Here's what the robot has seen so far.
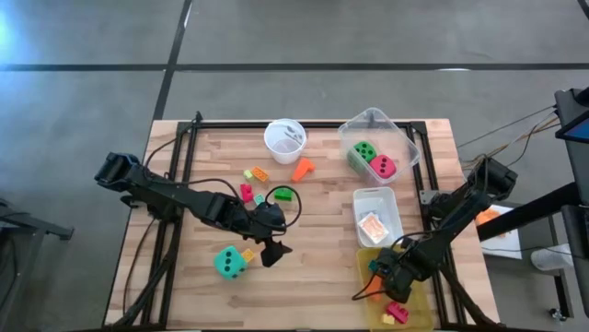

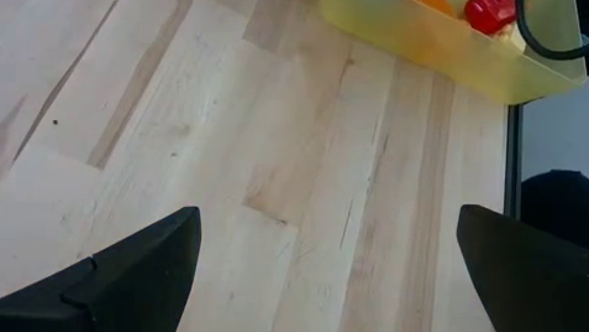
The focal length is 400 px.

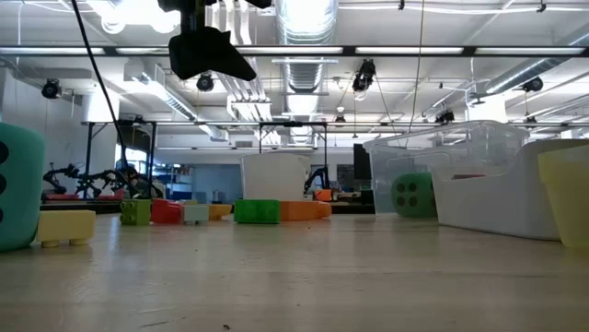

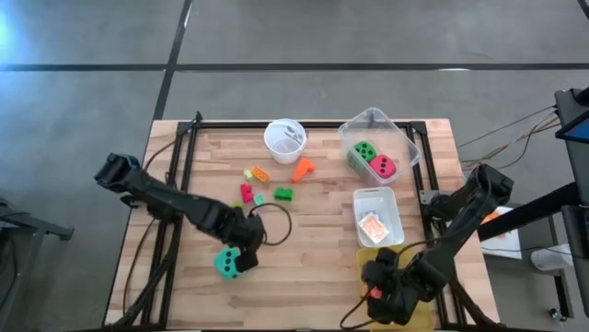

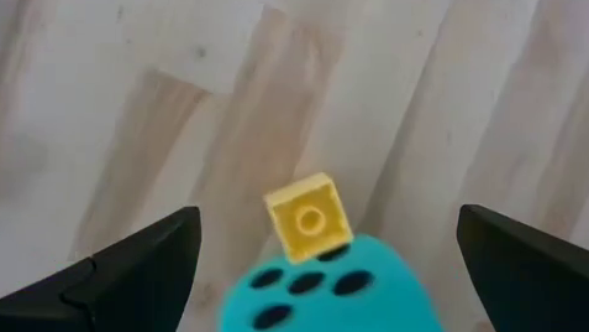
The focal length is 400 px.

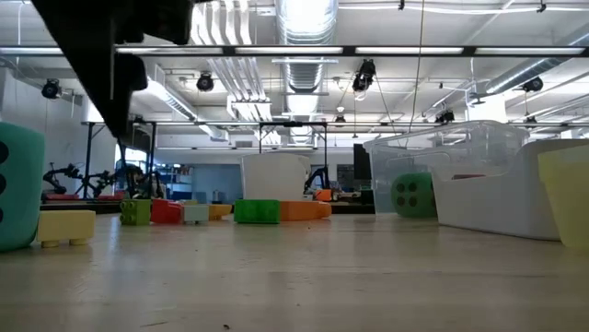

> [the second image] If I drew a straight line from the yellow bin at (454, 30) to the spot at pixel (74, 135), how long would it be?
I get 29.3 centimeters.
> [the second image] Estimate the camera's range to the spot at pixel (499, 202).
It's roughly 36.4 centimeters from the lens.
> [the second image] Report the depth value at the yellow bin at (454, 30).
Approximately 32.4 centimeters.
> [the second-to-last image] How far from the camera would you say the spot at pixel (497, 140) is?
I'd estimate 21.7 centimeters.
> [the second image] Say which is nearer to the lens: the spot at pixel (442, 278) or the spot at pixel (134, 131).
The spot at pixel (134, 131) is closer to the camera.
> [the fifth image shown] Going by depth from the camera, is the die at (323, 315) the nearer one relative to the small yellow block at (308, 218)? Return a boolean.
true
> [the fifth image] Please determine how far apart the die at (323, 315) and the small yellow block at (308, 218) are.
That's roughly 4.9 centimeters.
